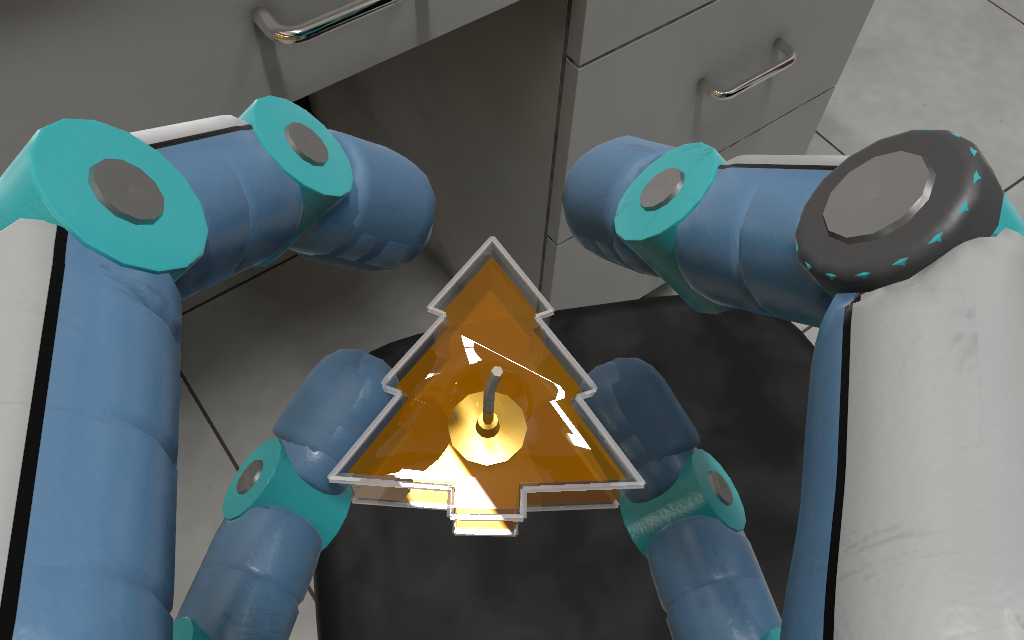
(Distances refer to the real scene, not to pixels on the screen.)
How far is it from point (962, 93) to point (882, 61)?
0.13 meters

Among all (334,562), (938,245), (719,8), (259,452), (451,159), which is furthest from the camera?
(451,159)

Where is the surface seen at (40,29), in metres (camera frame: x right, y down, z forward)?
(-0.210, -0.130, 0.392)

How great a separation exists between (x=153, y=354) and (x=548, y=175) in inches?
29.01

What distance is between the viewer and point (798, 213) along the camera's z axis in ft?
0.24

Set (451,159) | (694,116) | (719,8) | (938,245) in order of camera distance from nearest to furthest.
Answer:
(938,245)
(719,8)
(694,116)
(451,159)

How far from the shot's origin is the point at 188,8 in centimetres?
42.9

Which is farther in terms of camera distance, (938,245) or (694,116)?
(694,116)

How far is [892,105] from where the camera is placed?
54.02 inches

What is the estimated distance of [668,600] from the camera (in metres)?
0.12

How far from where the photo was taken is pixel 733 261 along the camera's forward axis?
0.268 feet

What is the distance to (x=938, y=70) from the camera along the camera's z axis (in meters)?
1.42

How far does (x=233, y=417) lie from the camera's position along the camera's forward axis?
1.05m

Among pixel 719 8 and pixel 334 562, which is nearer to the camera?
pixel 334 562

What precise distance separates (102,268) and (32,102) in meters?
0.42

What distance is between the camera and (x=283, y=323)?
1.13 meters

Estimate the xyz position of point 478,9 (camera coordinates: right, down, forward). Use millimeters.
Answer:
(-21, -194, 550)

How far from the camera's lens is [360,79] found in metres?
1.07

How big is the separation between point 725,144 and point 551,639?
58.6cm

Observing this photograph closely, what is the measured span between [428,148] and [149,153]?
3.098 ft

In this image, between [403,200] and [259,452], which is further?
[259,452]

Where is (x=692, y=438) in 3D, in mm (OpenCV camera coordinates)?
(27, 18, 131)

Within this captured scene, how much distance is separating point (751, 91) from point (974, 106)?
2.358 ft
